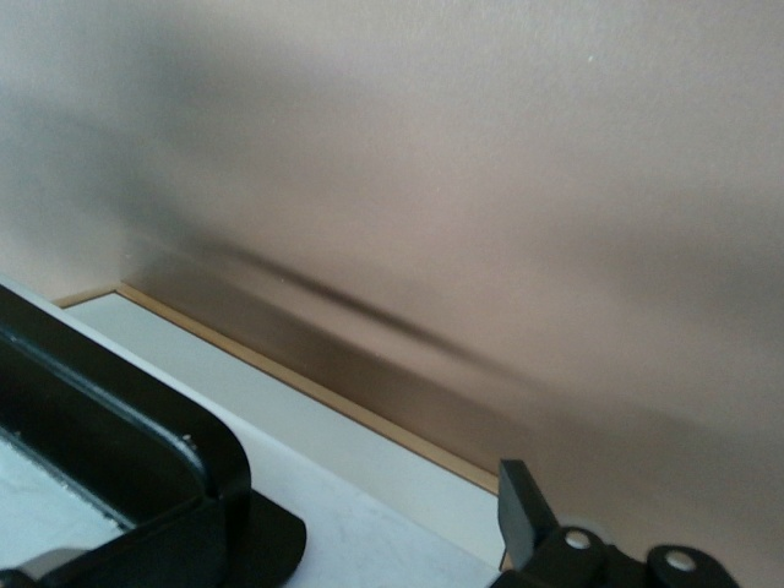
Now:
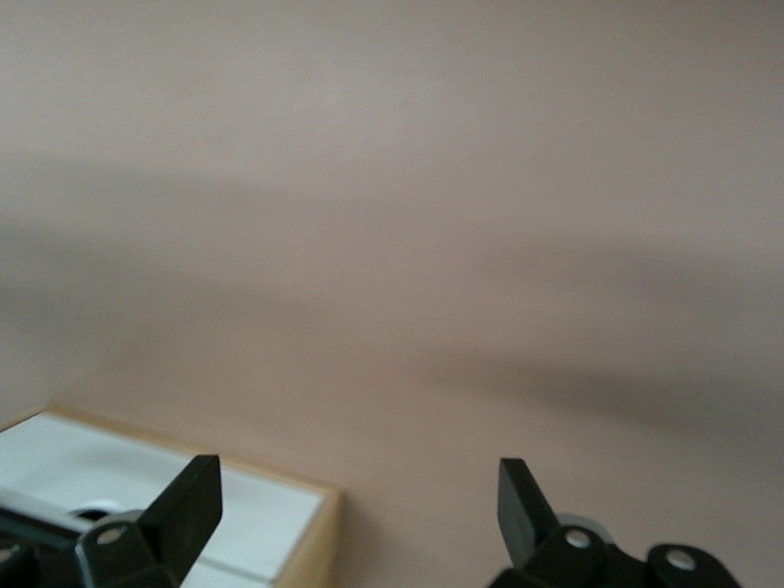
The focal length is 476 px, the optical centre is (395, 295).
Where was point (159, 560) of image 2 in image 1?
on the gripper
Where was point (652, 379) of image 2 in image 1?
out of view
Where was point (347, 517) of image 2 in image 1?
hidden
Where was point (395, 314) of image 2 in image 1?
out of view
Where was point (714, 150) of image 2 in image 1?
out of view
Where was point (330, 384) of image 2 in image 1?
[590, 325]
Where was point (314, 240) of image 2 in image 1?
[653, 18]
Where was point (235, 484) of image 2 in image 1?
[382, 454]
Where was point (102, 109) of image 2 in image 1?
out of view
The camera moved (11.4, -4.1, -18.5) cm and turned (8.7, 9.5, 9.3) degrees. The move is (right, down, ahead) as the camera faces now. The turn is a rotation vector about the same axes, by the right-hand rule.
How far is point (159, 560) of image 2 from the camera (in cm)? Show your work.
Same point in image 1: it moves with the camera, so can't triangulate
Estimated depth ≈ 11.1 cm
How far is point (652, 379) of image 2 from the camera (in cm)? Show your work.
Same point in image 1: out of view, so can't triangulate
Estimated depth ≈ 35.0 cm
